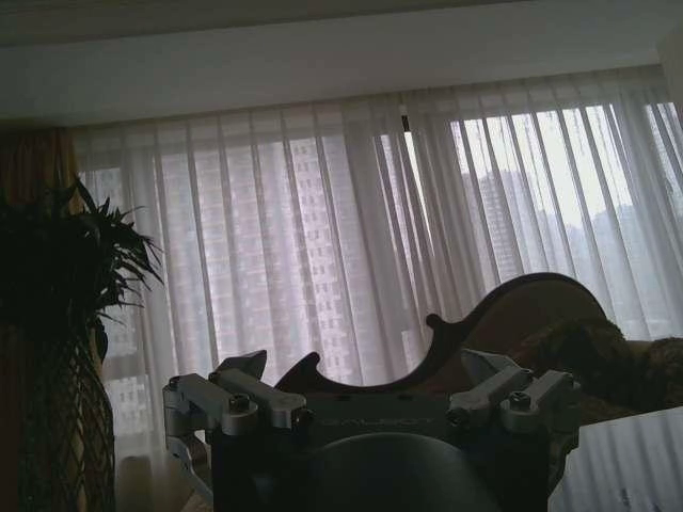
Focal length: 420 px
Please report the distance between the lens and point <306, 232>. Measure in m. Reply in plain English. About 2.44 metres.
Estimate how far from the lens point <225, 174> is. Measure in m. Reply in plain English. About 2.46 metres from the camera.
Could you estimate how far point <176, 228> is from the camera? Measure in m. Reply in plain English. Roughly 2.38 metres.
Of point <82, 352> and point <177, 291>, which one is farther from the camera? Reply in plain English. The more distant is point <177, 291>.
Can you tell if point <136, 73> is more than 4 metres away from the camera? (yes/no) no
